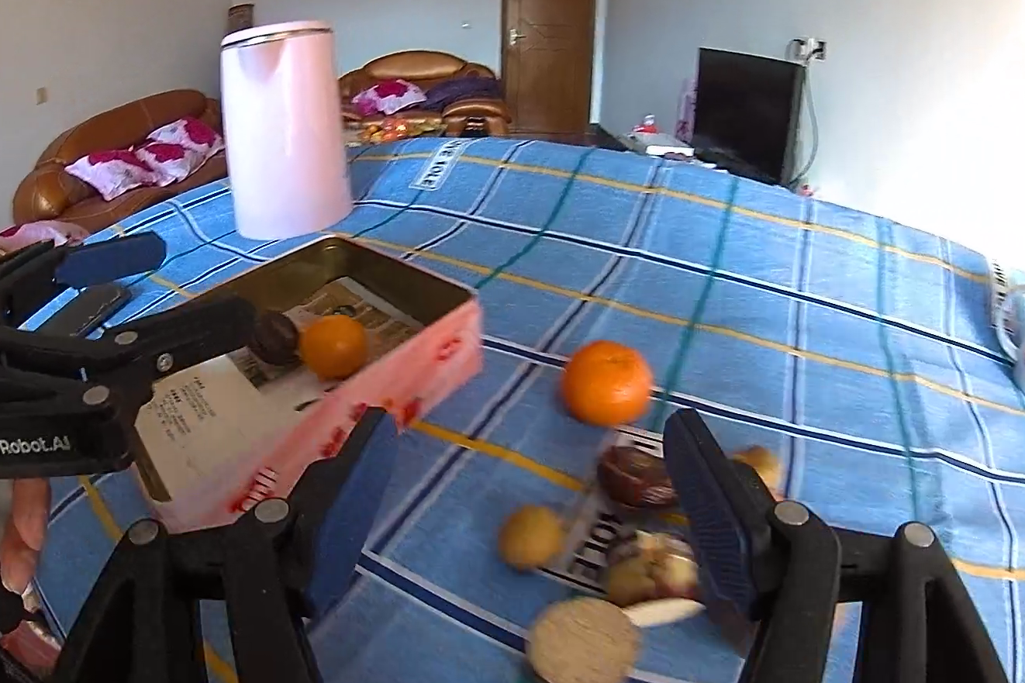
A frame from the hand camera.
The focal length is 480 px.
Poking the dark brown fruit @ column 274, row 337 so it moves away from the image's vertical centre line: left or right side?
Right
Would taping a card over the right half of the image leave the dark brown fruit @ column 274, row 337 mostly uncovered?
Yes
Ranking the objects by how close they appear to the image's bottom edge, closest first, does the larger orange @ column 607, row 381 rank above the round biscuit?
No
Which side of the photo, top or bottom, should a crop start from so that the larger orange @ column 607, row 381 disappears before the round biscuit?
Top
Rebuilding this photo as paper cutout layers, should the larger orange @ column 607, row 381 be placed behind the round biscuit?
Yes
